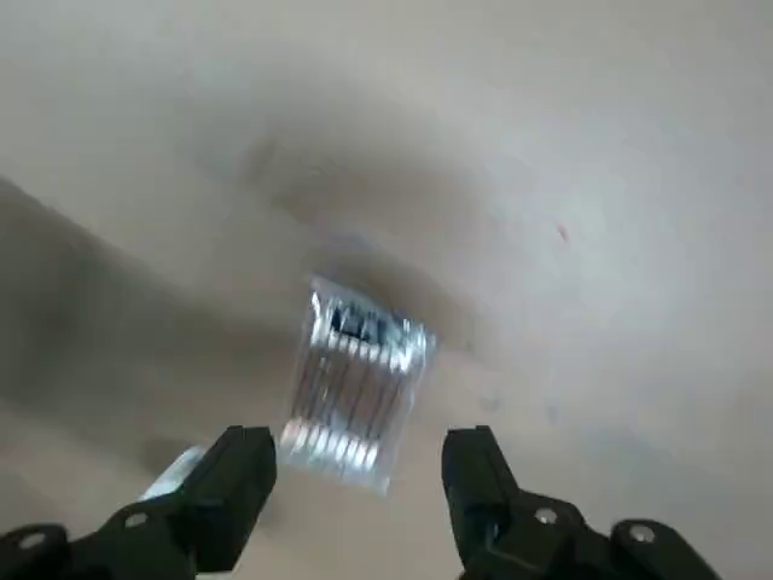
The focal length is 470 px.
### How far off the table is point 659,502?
0.0 in

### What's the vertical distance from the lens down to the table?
10.5 in

